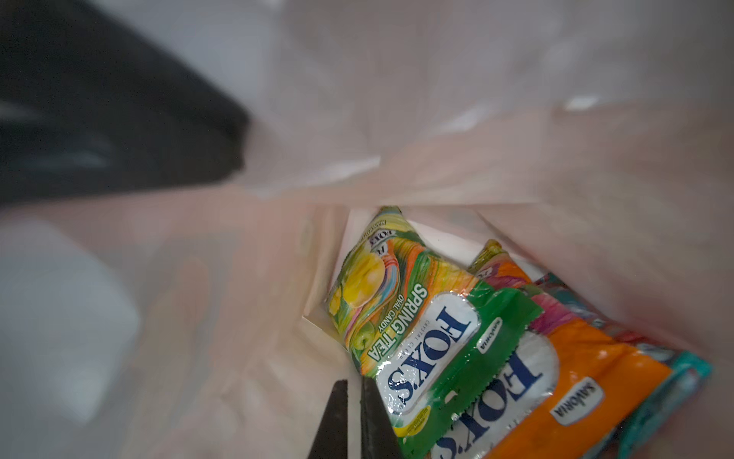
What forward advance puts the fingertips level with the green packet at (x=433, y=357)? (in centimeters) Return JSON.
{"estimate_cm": 5.3}
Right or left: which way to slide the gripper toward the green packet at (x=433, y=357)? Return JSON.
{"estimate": "right"}
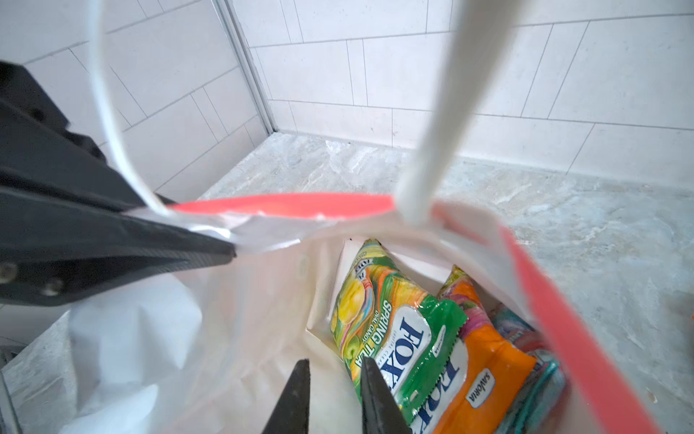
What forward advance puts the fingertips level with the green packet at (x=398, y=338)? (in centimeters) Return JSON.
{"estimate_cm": 7.5}
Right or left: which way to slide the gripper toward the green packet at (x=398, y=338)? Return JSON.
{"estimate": "right"}
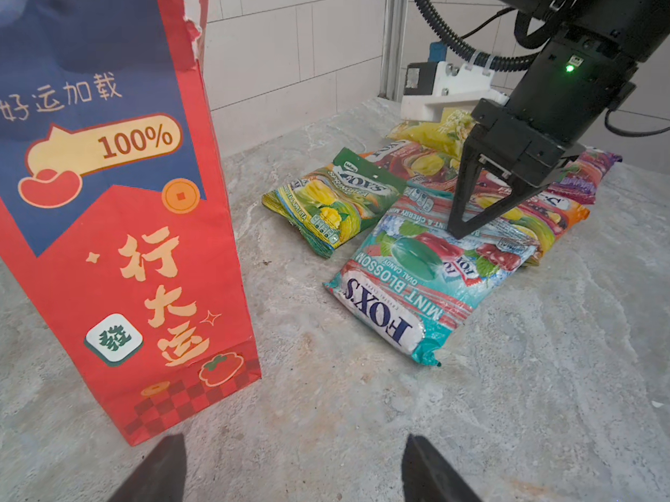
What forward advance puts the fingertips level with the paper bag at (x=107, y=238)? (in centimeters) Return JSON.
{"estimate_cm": 10.7}
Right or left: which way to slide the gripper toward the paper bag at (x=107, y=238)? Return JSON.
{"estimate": "left"}
